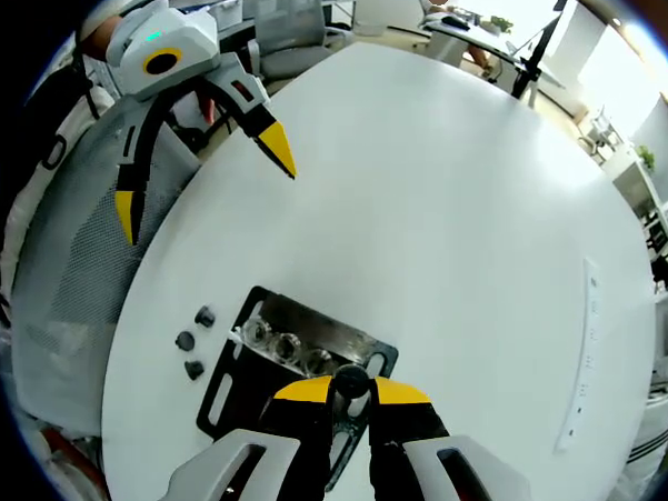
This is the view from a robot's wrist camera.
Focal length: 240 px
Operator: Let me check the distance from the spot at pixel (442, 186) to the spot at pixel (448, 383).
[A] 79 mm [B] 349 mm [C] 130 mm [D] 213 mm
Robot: [D]
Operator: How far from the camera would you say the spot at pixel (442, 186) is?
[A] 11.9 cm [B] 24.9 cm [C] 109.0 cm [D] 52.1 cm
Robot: [B]
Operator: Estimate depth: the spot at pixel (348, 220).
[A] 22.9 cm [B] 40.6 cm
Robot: [A]
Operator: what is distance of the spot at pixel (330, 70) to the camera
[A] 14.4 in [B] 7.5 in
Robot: [A]
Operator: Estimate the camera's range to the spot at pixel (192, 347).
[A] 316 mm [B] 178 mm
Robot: [B]
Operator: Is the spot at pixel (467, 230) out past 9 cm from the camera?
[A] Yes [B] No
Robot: [A]
